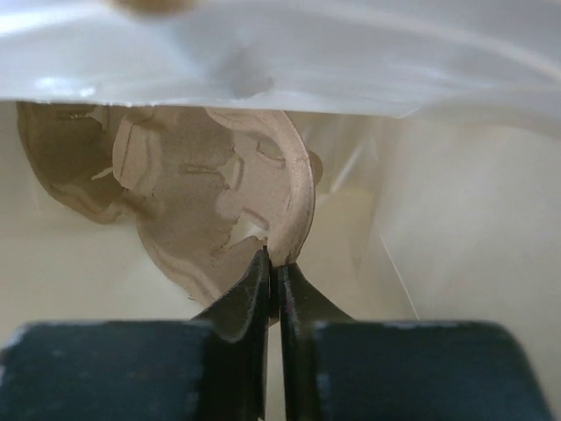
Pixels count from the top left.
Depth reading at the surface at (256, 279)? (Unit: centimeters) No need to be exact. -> Around 11 cm.
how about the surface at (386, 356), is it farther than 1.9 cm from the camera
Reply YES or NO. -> YES
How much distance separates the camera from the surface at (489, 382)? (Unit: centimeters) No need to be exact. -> 3 cm from the camera.
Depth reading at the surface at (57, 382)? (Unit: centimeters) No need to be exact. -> Close to 3 cm.
